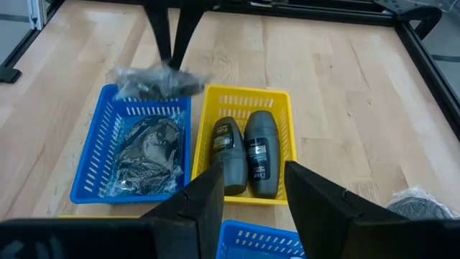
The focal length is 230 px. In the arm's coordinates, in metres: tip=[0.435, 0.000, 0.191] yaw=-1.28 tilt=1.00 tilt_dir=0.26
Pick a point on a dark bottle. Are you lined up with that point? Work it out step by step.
Dark bottle: at (227, 152)
Spot straight below the gripper: (233, 245)
Error right in the image ≈ -0.009 m
Error up in the image ≈ 0.095 m
Image right, in the arm's axes = (cos(yaw), sin(yaw)) = (cos(-1.28), sin(-1.28)) = (0.287, -0.958)
Image up, in the arm's axes = (-sin(yaw), cos(yaw)) = (0.958, 0.287)
Move = error right * image right + error up * image up = -0.009 * (0.287, -0.958) + 0.095 * (0.958, 0.287) = (0.088, 0.036) m
Target = tip + move = (0.435, 0.000) + (0.088, 0.036) = (0.523, 0.036) m
Distance to move = sqrt(0.088^2 + 0.036^2) = 0.095 m
Lined up (within 0.02 m)? 0.095 >= 0.02, so no
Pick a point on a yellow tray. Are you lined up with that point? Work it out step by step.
Yellow tray: at (231, 101)
Spot straight below the gripper: (233, 245)
Error right in the image ≈ -0.005 m
Error up in the image ≈ 0.177 m
Image right, in the arm's axes = (cos(yaw), sin(yaw)) = (cos(-1.28), sin(-1.28)) = (0.287, -0.958)
Image up, in the arm's axes = (-sin(yaw), cos(yaw)) = (0.958, 0.287)
Move = error right * image right + error up * image up = -0.005 * (0.287, -0.958) + 0.177 * (0.958, 0.287) = (0.168, 0.056) m
Target = tip + move = (0.435, 0.000) + (0.168, 0.056) = (0.603, 0.056) m
Distance to move = sqrt(0.168^2 + 0.056^2) = 0.177 m
Lined up (within 0.02 m)? 0.177 >= 0.02, so no
